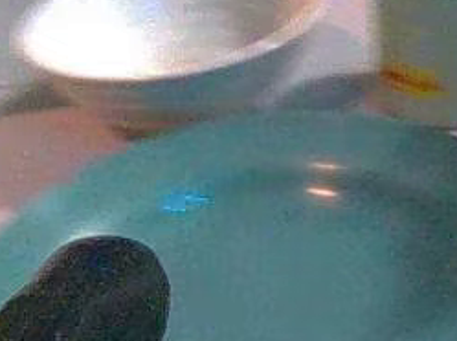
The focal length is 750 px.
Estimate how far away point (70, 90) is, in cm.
34.1
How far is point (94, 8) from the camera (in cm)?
41.5
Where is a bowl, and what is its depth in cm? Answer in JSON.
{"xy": [160, 43], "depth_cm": 43.3}
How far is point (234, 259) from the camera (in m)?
0.302
